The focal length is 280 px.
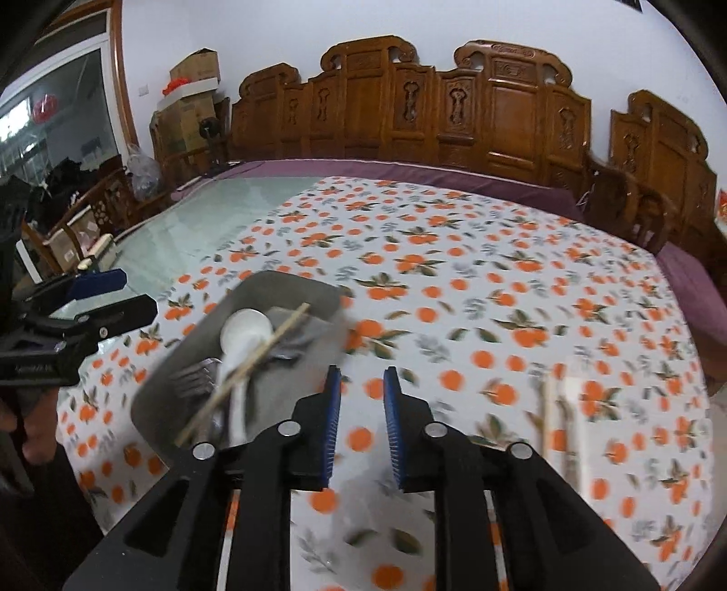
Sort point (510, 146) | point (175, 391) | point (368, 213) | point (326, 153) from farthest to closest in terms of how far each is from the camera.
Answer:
point (326, 153), point (510, 146), point (368, 213), point (175, 391)

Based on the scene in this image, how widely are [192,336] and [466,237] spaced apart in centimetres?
39.8

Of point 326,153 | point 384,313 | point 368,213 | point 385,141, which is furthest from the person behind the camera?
point 326,153

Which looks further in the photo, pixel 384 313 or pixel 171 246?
pixel 171 246

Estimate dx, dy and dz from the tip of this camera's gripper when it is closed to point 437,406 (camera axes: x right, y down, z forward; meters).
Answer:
(0.063, 0.047, 0.090)

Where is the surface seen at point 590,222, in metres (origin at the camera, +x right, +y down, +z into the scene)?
(0.750, -0.275, 0.659)

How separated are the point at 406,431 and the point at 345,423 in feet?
0.486

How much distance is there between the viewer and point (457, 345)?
26.3 centimetres

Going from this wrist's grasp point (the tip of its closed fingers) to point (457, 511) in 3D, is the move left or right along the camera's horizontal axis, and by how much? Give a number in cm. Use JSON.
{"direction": "right", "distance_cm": 2.0}

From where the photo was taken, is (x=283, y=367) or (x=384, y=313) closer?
(x=283, y=367)

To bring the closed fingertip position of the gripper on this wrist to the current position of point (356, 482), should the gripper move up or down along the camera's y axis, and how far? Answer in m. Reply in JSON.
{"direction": "down", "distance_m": 0.093}

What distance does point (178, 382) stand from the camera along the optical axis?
0.719 ft

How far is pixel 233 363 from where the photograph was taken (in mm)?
234

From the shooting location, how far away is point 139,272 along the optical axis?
1.489 feet

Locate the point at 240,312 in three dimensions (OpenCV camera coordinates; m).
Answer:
(-0.127, 0.006, 0.273)

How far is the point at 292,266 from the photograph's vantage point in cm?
37.8

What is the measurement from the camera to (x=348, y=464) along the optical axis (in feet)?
0.620

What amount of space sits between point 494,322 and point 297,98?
1623 mm

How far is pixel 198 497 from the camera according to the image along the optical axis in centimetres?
4.8

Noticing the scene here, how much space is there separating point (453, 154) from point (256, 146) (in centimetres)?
123.7

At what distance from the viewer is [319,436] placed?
0.255 ft

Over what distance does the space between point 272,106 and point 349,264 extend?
1597 mm

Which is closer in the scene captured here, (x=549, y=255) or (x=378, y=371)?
(x=378, y=371)

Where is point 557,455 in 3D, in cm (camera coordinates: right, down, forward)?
(16.2, 12.3, 16.5)

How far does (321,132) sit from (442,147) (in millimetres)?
662

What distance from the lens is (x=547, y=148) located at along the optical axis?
0.821 metres

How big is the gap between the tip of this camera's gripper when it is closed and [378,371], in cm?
12.5
